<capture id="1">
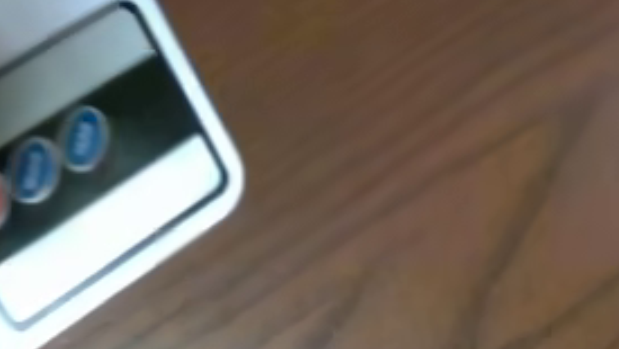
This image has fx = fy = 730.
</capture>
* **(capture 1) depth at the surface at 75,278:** 6.8 inches.
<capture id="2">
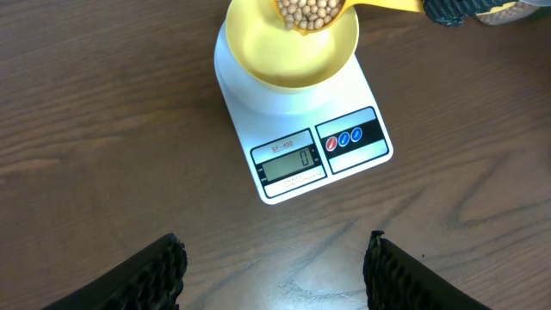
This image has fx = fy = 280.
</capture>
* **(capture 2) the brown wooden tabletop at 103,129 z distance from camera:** 12.4 inches.
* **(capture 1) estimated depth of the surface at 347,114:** 9.0 inches.
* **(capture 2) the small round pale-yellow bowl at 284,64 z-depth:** 11.1 inches.
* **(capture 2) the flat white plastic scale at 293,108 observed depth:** 11.0 inches.
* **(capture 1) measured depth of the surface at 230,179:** 7.7 inches.
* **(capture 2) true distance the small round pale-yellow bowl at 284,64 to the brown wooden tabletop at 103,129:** 8.5 inches.
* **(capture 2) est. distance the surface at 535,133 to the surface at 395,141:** 6.6 inches.
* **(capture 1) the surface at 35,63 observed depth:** 6.6 inches.
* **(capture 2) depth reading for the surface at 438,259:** 11.7 inches.
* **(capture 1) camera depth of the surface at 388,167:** 9.2 inches.
